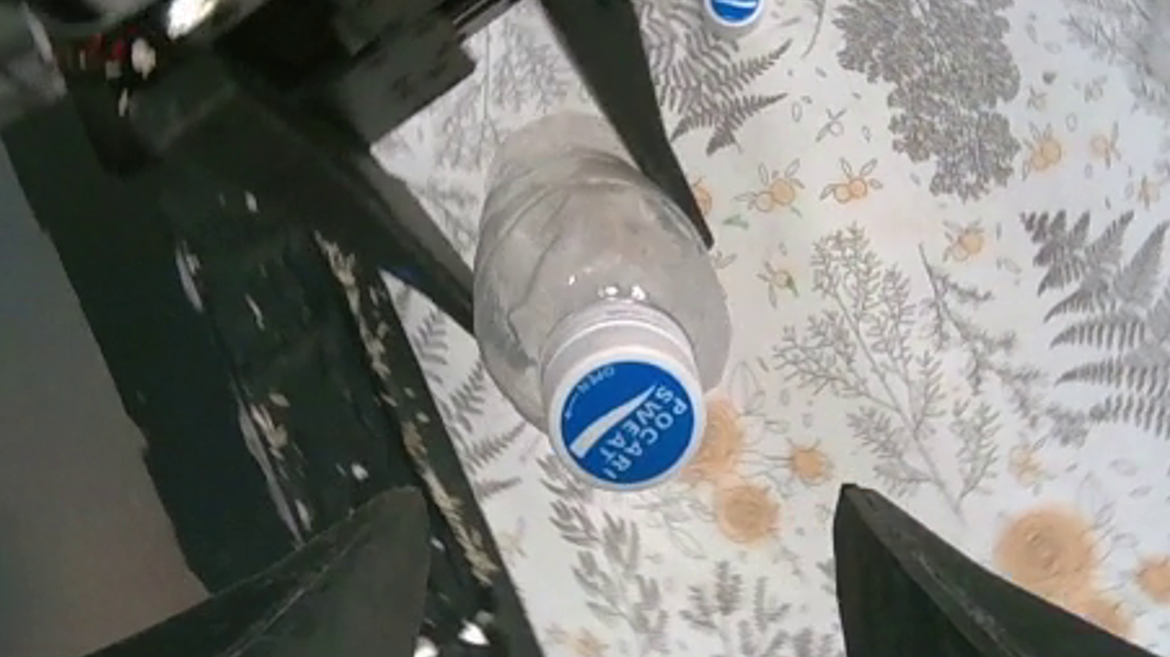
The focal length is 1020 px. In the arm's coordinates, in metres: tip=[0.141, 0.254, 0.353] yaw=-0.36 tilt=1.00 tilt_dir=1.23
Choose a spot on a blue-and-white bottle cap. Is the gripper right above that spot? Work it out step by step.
Blue-and-white bottle cap: pixel (619, 366)
Spot straight below the gripper: (640, 506)
Gap right in the image: about -0.004 m
Gap up in the image: about 0.024 m
Image right, in the arm's axes = (cos(yaw), sin(yaw)) = (cos(-0.36), sin(-0.36)) = (0.936, -0.352)
Image up, in the arm's axes = (-sin(yaw), cos(yaw)) = (0.352, 0.936)
Move = gap right * image right + gap up * image up = -0.004 * (0.936, -0.352) + 0.024 * (0.352, 0.936) = (0.005, 0.024) m
Target = tip + move = (0.141, 0.254) + (0.005, 0.024) = (0.146, 0.278) m
Distance to move = sqrt(0.005^2 + 0.024^2) = 0.025 m
Lined up (within 0.02 m)? 0.025 >= 0.02, so no
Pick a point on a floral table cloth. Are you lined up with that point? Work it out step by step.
Floral table cloth: pixel (969, 215)
Spot straight below the gripper: (640, 506)
Gap right in the image: about 0.150 m
Gap up in the image: about 0.139 m
Image right, in the arm's axes = (cos(yaw), sin(yaw)) = (cos(-0.36), sin(-0.36)) = (0.936, -0.352)
Image up, in the arm's axes = (-sin(yaw), cos(yaw)) = (0.352, 0.936)
Move = gap right * image right + gap up * image up = 0.150 * (0.936, -0.352) + 0.139 * (0.352, 0.936) = (0.189, 0.077) m
Target = tip + move = (0.141, 0.254) + (0.189, 0.077) = (0.330, 0.331) m
Distance to move = sqrt(0.189^2 + 0.077^2) = 0.204 m
Lined up (within 0.02 m)? 0.204 >= 0.02, so no
